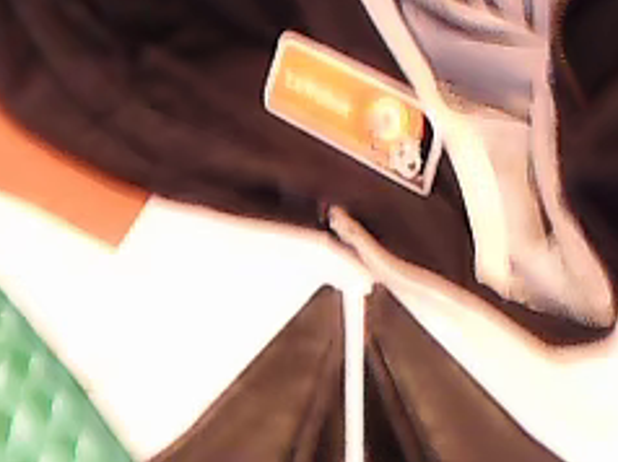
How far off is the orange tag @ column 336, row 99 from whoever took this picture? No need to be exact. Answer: Maybe 21 inches.
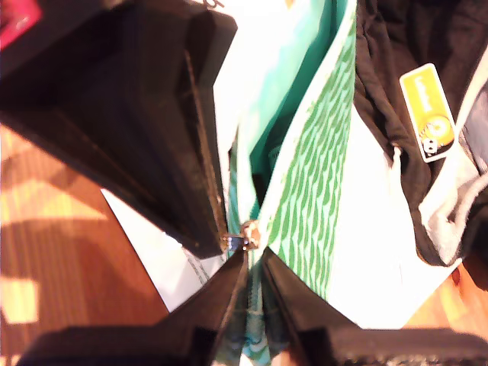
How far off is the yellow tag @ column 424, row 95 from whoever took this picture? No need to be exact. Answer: Maybe 14 inches.
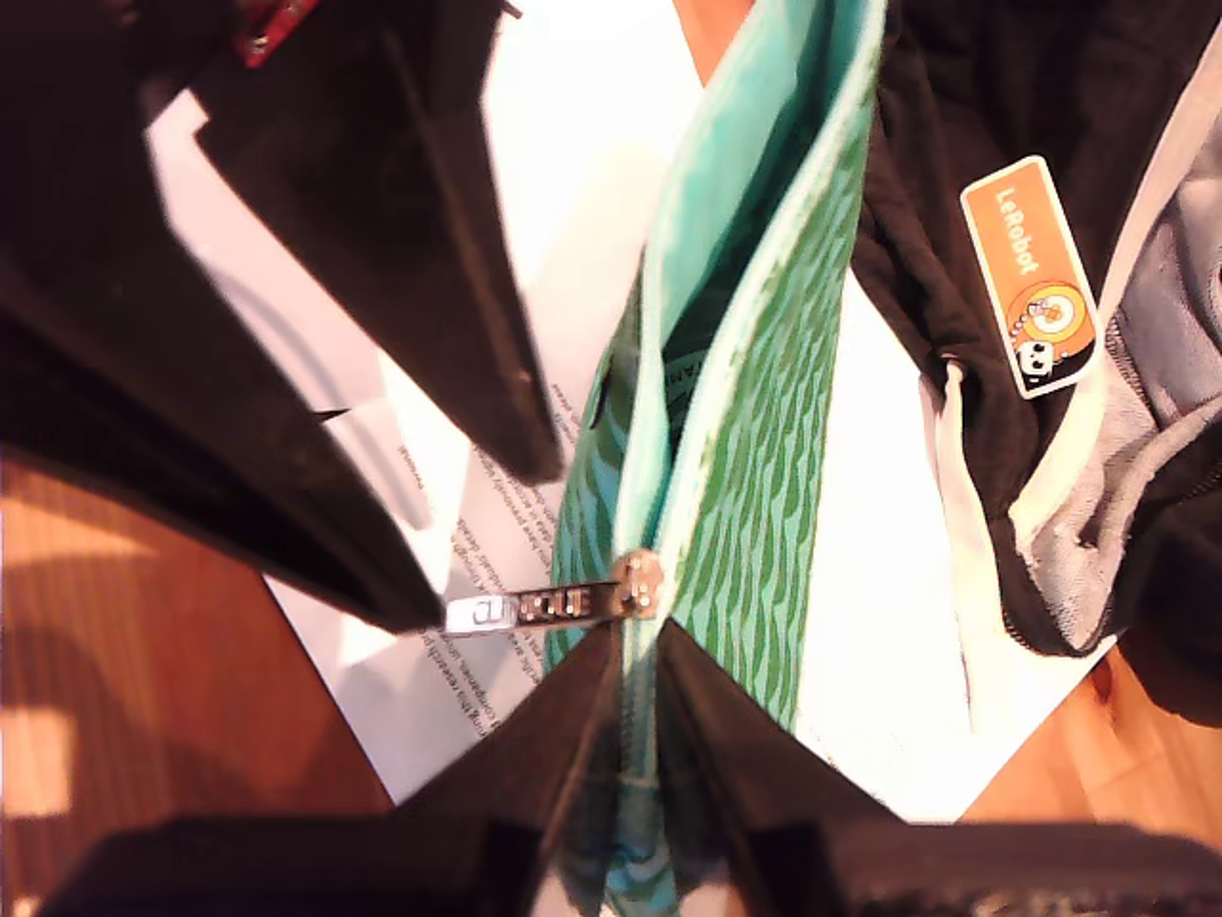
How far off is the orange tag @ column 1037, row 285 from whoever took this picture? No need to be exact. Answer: Maybe 14 inches.
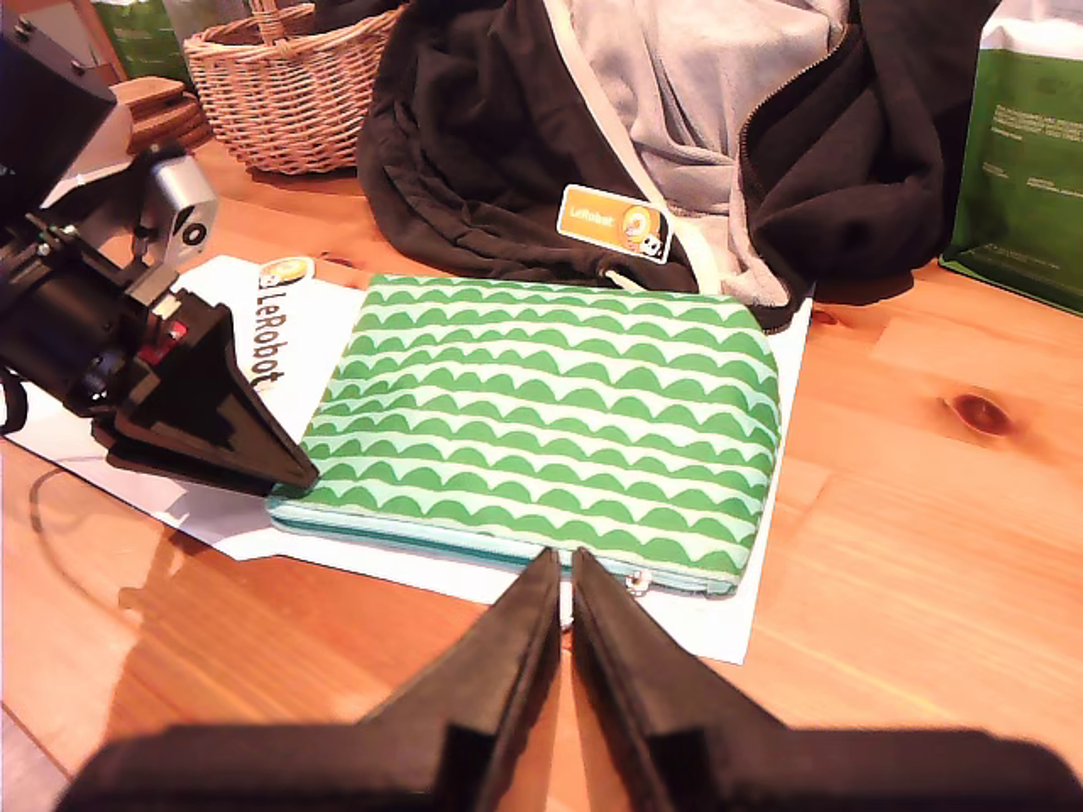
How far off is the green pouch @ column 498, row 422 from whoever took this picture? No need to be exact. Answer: Maybe 13 inches.
